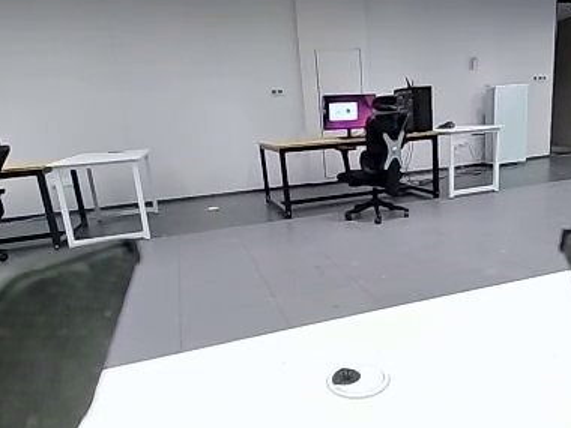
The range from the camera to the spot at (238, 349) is 20 inches.
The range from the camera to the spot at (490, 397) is 15 inches.
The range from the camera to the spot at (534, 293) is 23 inches.
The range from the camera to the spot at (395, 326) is 20 inches.
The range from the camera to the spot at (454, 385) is 16 inches.
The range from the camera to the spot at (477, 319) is 21 inches.
